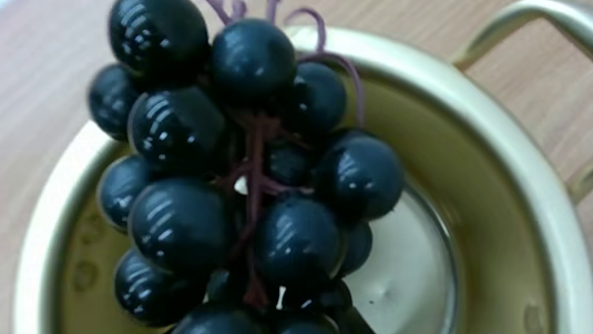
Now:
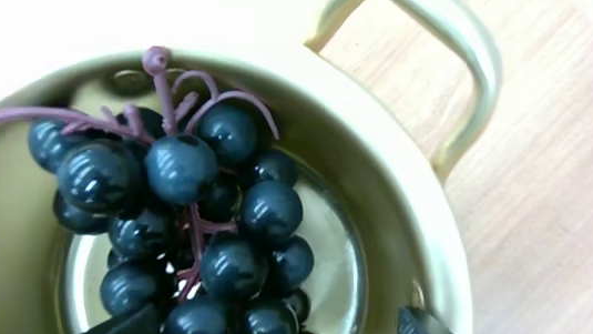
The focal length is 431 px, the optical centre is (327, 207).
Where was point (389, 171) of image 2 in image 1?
[530, 189]
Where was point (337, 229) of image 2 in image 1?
[438, 247]
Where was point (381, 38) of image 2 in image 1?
[500, 69]
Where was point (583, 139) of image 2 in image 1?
out of view
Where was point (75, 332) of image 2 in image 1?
hidden
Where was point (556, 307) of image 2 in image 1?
out of view
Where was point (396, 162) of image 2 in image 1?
[539, 181]
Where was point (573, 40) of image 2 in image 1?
out of view
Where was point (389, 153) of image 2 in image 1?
[533, 172]
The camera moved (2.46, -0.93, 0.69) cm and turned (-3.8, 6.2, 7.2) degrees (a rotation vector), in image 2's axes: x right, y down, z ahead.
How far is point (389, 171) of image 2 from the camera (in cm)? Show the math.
Match in image 1: (530, 189)
Lens distortion: small
Corrected for the turn = (530, 189) rotated by (3.8, -6.2, -7.2) degrees = (471, 140)
Parallax in x = 471 - 389 = 82 px
Pixels from centre = 471 - 327 = 144 px
Depth = (focal length * move right - pixels from centre * move ahead) / parallax = (431 * 2.46 - 144 * 0.69) / 82 = (1060.26 - 99.36) / 82 = 960.9 / 82 = 11.7 cm
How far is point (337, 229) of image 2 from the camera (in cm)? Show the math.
Match in image 1: (438, 247)
Lens distortion: small
Corrected for the turn = (438, 247) rotated by (3.8, -6.2, -7.2) degrees = (392, 207)
Parallax in x = 392 - 337 = 55 px
Pixels from centre = 392 - 327 = 65 px
Depth = (focal length * move right - pixels from centre * move ahead) / parallax = (431 * 2.46 - 65 * 0.69) / 55 = (1060.26 - 44.85) / 55 = 1015.41 / 55 = 18.5 cm
